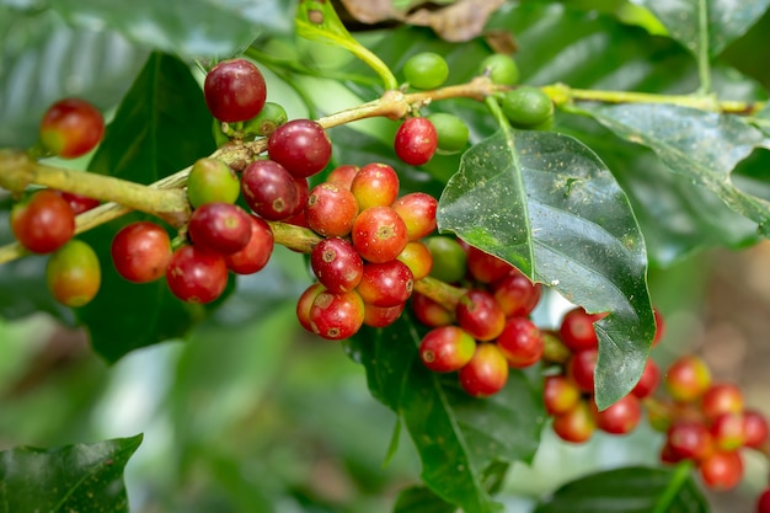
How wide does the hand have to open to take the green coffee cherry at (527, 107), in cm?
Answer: About 1cm
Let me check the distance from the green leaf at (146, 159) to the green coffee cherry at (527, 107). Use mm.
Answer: About 97mm
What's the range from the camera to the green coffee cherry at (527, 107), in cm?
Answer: About 30cm
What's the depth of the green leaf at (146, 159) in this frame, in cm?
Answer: About 33cm
